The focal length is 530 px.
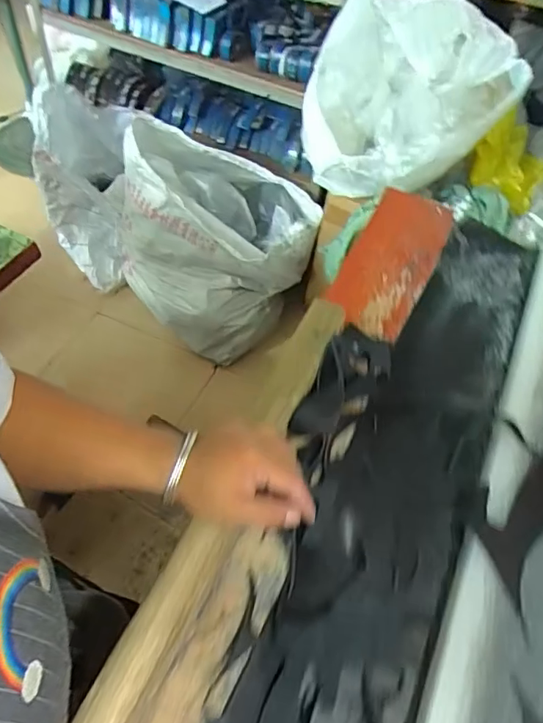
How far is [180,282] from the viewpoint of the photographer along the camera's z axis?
1.635 meters

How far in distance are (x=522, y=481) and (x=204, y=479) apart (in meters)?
0.317

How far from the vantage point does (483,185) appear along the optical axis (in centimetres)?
148.9

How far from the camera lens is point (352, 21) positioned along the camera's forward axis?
1.116 meters

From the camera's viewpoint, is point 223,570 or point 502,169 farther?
point 502,169

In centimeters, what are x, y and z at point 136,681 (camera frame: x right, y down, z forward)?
(-9.9, 23.5, 38.9)

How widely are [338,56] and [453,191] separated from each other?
534mm

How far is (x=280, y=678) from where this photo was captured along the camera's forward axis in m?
0.419

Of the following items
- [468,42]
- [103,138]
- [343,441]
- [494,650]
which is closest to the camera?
[494,650]

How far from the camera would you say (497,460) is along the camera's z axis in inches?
21.12

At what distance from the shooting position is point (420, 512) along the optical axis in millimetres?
518

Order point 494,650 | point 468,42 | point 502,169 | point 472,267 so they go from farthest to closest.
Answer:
point 502,169 → point 468,42 → point 472,267 → point 494,650

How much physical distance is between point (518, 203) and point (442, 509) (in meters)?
1.284

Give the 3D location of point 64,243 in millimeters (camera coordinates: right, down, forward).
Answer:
(-708, -405, 1815)

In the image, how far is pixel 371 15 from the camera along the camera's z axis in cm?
113.3

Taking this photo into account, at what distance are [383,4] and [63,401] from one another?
3.753 ft

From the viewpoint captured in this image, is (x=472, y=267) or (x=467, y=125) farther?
(x=467, y=125)

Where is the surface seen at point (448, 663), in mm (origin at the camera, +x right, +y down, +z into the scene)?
(142, 242, 426)

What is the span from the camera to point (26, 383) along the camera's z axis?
435mm

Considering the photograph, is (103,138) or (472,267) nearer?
(472,267)

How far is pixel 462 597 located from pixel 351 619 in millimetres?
97

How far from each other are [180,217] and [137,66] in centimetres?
50.5

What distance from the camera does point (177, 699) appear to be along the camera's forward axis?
0.412 metres
